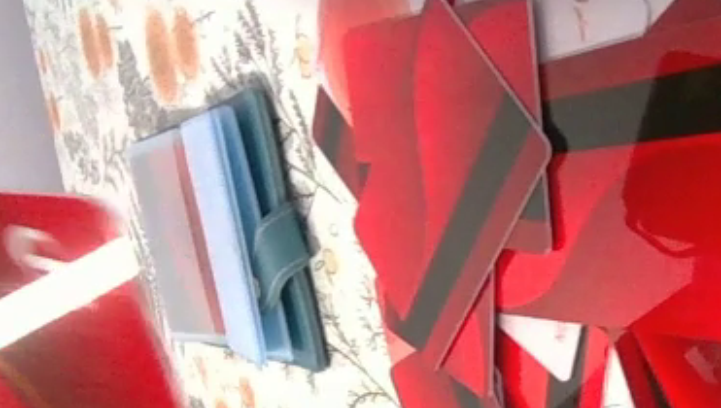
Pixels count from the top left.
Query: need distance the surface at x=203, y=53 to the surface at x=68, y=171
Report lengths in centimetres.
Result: about 38.0 cm
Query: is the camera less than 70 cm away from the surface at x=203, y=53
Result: yes
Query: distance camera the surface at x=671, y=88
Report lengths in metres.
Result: about 0.138 m
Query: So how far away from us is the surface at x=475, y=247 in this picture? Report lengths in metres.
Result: about 0.197 m
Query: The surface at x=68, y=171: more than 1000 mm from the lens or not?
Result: no
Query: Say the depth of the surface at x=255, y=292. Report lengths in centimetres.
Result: about 30.9 cm
